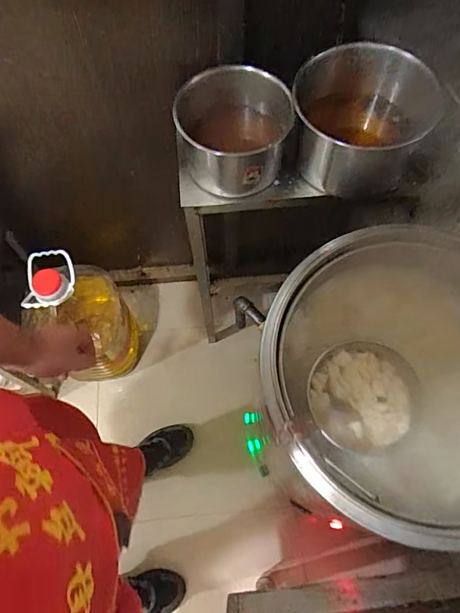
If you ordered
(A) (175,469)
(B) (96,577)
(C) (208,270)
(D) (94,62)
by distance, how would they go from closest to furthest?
(B) (96,577) < (D) (94,62) < (A) (175,469) < (C) (208,270)

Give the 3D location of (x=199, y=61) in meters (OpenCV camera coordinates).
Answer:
(-0.068, -0.539, 0.964)

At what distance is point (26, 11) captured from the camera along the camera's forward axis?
0.75 m

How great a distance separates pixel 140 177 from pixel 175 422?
0.78m

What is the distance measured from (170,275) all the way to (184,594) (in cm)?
101.2

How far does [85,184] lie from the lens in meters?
1.25

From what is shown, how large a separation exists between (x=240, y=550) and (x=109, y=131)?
3.985 feet

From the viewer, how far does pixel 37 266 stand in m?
1.14

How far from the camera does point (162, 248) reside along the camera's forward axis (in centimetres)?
154.1

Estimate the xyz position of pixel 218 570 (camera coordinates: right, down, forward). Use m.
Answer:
(-0.032, 0.767, 1.273)

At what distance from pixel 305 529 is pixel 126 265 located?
3.402 feet

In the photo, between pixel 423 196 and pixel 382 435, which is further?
pixel 423 196

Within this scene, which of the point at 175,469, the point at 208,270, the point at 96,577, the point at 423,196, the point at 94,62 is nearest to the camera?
the point at 96,577

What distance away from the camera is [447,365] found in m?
0.78

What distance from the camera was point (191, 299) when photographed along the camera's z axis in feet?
5.37

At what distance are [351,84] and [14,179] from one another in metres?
0.89

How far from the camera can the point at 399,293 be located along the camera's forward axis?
2.636 feet

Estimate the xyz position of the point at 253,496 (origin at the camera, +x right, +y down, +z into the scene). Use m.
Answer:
(0.070, 0.573, 1.323)

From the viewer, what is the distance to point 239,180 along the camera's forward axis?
2.525 feet

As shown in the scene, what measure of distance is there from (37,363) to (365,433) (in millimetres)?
505

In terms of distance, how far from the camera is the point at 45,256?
113.0cm

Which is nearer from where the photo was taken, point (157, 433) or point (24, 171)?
point (24, 171)

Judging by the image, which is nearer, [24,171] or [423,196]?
[423,196]
